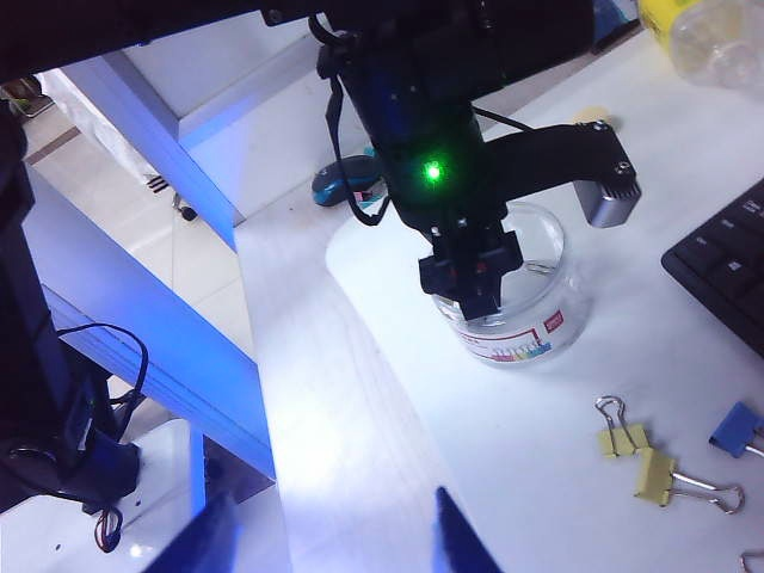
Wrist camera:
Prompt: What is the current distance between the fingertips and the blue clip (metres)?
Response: 0.278 meters.

